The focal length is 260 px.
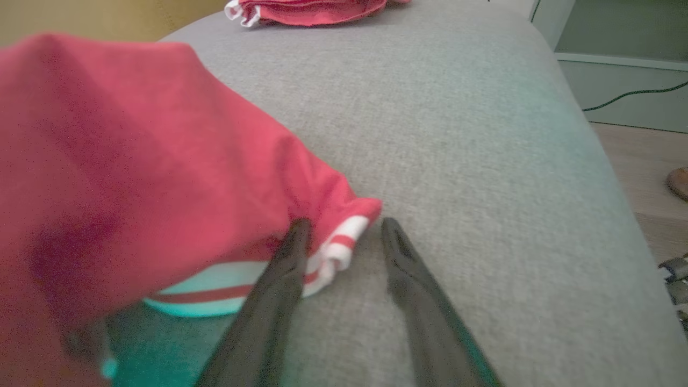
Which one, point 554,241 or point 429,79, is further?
point 429,79

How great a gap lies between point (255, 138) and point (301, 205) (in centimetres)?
3.0

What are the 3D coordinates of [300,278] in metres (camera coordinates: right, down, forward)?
(-0.013, 0.023, 0.081)

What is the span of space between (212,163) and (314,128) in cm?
7.1

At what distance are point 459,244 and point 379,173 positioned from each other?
0.046 m

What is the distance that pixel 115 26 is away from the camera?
458 millimetres

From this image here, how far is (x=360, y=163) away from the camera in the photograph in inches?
4.86

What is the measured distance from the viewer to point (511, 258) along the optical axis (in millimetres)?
97

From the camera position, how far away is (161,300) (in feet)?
0.271

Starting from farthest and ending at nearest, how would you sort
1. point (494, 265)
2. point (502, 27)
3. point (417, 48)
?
point (502, 27)
point (417, 48)
point (494, 265)

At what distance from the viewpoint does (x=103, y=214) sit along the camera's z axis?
2.60 inches

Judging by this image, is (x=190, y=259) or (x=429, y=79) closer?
(x=190, y=259)

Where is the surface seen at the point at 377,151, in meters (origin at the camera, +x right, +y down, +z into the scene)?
(0.017, -0.026, 0.129)

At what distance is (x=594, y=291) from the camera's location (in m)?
0.092

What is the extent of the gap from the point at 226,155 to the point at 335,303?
59 millimetres

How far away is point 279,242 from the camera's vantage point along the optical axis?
0.091 meters

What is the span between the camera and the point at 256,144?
9.4 centimetres
